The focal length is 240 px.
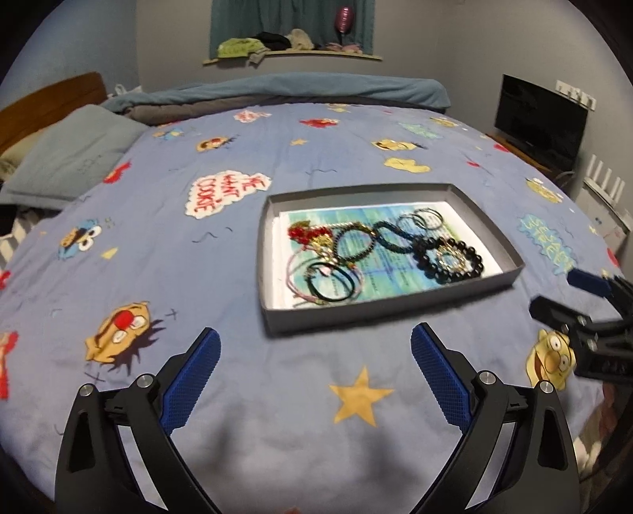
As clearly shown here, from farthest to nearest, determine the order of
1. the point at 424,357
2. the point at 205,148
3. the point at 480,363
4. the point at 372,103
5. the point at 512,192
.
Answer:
the point at 372,103, the point at 205,148, the point at 512,192, the point at 480,363, the point at 424,357

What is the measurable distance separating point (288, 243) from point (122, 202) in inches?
15.12

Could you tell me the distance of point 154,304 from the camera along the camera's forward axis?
230 mm

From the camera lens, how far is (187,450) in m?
0.125

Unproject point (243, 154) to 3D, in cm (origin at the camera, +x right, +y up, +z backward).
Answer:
(-16.8, 24.5, -50.6)

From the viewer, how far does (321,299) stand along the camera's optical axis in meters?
0.231

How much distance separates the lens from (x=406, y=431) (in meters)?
0.149

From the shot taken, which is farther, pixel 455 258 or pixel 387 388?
pixel 455 258

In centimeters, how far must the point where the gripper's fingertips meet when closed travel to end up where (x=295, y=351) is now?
7.9

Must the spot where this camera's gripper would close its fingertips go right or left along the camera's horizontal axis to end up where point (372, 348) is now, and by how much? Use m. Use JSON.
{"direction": "right", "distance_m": 0.048}

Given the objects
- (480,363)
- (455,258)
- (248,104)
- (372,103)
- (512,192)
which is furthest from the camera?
(372,103)

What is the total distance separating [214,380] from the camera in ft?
0.558

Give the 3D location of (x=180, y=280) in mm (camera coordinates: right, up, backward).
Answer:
(-158, -22, -254)

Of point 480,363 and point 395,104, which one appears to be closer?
point 480,363

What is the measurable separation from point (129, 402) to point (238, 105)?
1163 millimetres

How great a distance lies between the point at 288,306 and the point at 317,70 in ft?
7.526

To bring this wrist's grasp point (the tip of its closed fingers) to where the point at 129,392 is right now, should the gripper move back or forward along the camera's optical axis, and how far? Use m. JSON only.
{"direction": "back", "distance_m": 0.081}

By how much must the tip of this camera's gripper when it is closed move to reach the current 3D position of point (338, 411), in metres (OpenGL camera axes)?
(0.018, -0.081, -0.032)

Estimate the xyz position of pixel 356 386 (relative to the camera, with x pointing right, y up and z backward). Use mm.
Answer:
(32, -100, -174)

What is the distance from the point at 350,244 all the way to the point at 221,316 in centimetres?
16.8

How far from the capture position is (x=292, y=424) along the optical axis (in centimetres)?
15.2

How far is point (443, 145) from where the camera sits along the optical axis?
0.587 m

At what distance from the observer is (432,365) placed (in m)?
0.080

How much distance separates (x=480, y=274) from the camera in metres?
0.234

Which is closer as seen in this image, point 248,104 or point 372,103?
point 248,104

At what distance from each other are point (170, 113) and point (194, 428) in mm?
1204

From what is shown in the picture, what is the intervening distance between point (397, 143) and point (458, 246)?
0.415 meters
